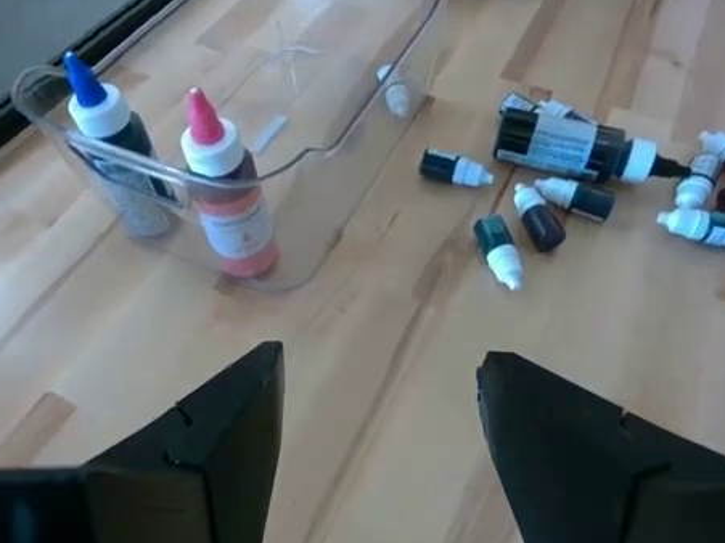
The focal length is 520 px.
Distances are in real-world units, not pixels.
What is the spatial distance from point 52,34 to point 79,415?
2243 millimetres

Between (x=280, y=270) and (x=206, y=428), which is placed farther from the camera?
(x=280, y=270)

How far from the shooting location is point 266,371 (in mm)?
88

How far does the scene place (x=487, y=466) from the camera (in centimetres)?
25.2

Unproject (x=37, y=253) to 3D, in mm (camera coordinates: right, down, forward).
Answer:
(-213, -12, 330)

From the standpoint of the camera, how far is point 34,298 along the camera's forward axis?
0.31 meters

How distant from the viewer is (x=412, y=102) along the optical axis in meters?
0.40

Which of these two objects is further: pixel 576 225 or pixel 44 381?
pixel 576 225

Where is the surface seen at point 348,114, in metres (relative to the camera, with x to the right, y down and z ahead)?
(-0.012, -0.119, 0.398)

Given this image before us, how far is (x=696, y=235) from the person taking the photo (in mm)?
315

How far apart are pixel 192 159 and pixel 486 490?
0.21 meters

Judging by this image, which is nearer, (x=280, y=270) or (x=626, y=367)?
(x=626, y=367)

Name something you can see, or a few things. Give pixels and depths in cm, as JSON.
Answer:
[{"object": "white label", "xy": [568, 143], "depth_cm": 33.3}]

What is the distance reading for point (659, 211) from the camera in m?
0.34

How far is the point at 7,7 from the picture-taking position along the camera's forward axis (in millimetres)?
2100

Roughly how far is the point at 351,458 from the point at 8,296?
0.23m

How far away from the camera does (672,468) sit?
6.2 cm

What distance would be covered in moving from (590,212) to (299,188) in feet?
0.61
